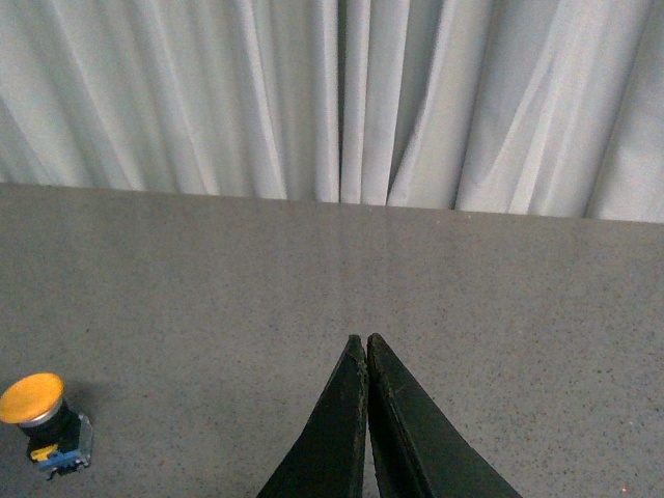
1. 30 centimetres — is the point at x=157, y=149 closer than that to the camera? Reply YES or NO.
NO
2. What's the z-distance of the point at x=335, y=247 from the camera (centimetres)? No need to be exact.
~55 centimetres
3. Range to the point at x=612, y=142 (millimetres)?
~537 millimetres
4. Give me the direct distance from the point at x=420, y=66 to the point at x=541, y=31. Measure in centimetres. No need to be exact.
~14 centimetres
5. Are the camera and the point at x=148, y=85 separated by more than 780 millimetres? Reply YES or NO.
NO
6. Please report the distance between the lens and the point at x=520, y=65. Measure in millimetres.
~473 millimetres
